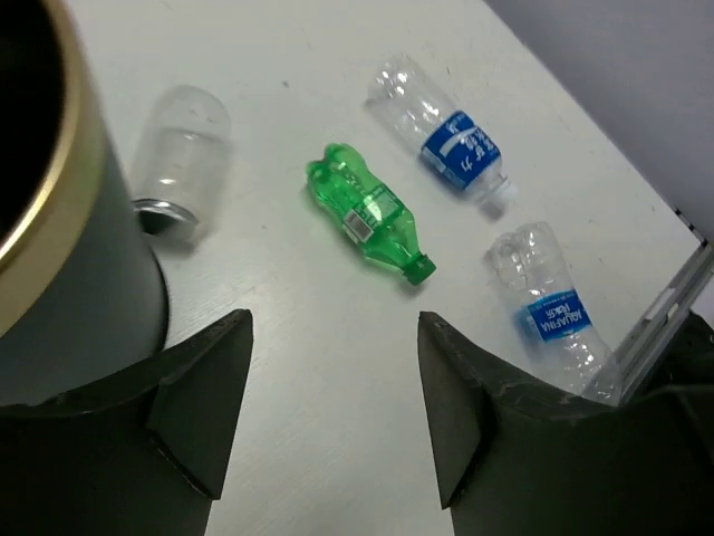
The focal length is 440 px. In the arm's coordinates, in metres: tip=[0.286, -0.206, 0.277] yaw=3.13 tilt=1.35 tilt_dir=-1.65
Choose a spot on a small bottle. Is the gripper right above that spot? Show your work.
Small bottle: at (571, 356)
Spot straight below the gripper: (256, 420)
Offset right in the picture ≈ 0.301 m
Offset up in the picture ≈ 0.067 m
Picture right, in the arm's axes = (cos(yaw), sin(yaw)) = (cos(3.13), sin(3.13)) = (-1.000, 0.012)
Picture up, in the arm's axes = (-sin(yaw), cos(yaw)) = (-0.012, -1.000)
Move = offset right × picture right + offset up × picture up = 0.301 × (-1.000, 0.012) + 0.067 × (-0.012, -1.000) = (-0.302, -0.063) m
Goal = tip + move = (0.286, -0.206) + (-0.302, -0.063) = (-0.016, -0.269) m
Length of the move = √((-0.302)² + (-0.063)²) = 0.309 m
Lined up (within 0.02 m)? 0.309 ≥ 0.02, so no
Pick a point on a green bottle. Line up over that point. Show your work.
Green bottle: at (373, 217)
Spot straight below the gripper: (256, 420)
Offset right in the picture ≈ 0.084 m
Offset up in the picture ≈ 0.177 m
Picture right, in the arm's axes = (cos(yaw), sin(yaw)) = (cos(3.13), sin(3.13)) = (-1.000, 0.012)
Picture up, in the arm's axes = (-sin(yaw), cos(yaw)) = (-0.012, -1.000)
Move = offset right × picture right + offset up × picture up = 0.084 × (-1.000, 0.012) + 0.177 × (-0.012, -1.000) = (-0.086, -0.176) m
Goal = tip + move = (0.286, -0.206) + (-0.086, -0.176) = (0.200, -0.382) m
Length of the move = √((-0.086)² + (-0.176)²) = 0.196 m
Lined up already (within 0.02 m)? 0.196 ≥ 0.02, so no
